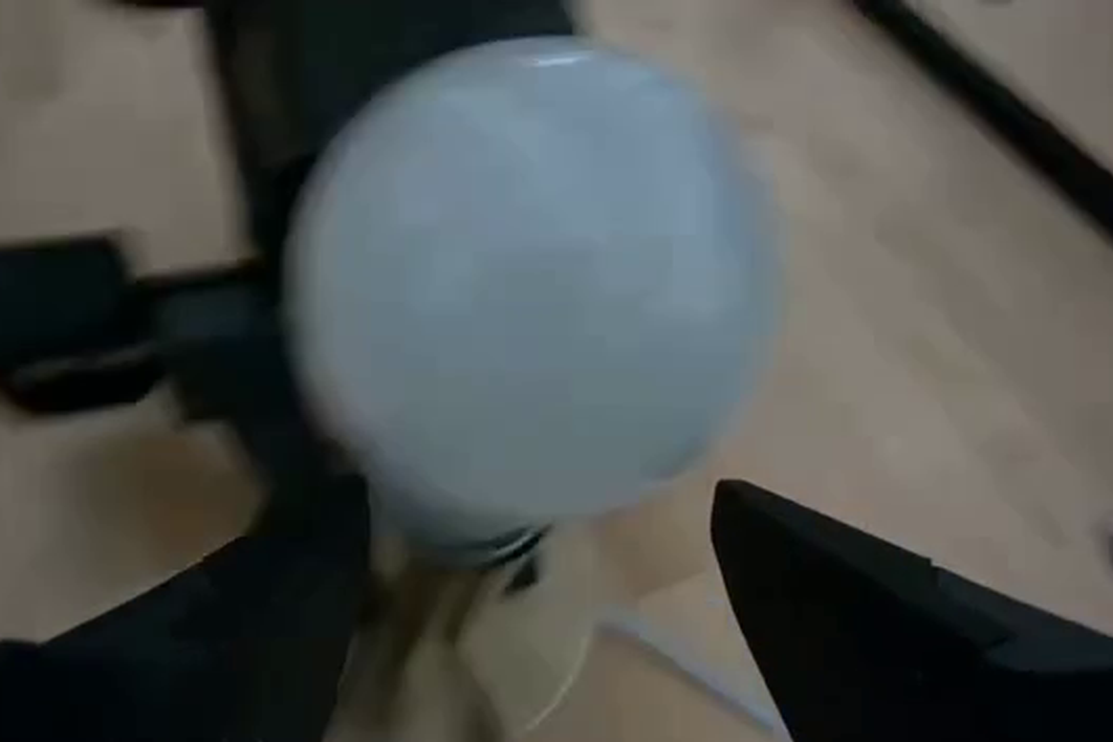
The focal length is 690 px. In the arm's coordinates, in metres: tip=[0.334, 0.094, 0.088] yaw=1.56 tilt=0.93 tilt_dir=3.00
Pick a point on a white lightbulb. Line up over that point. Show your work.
White lightbulb: pixel (535, 265)
Spot straight below the gripper: (539, 496)
Offset right in the image ≈ -0.011 m
Offset up in the image ≈ 0.007 m
Image right, in the arm's axes = (cos(yaw), sin(yaw)) = (cos(1.56), sin(1.56)) = (0.011, 1.000)
Image up, in the arm's axes = (-sin(yaw), cos(yaw)) = (-1.000, 0.011)
Move = offset right * image right + offset up * image up = -0.011 * (0.011, 1.000) + 0.007 * (-1.000, 0.011) = (-0.007, -0.011) m
Target = tip + move = (0.334, 0.094) + (-0.007, -0.011) = (0.327, 0.083) m
Length of the move = sqrt((-0.007)^2 + (-0.011)^2) = 0.013 m
Lined up before moving (within 0.02 m)? 0.013 < 0.02, so yes
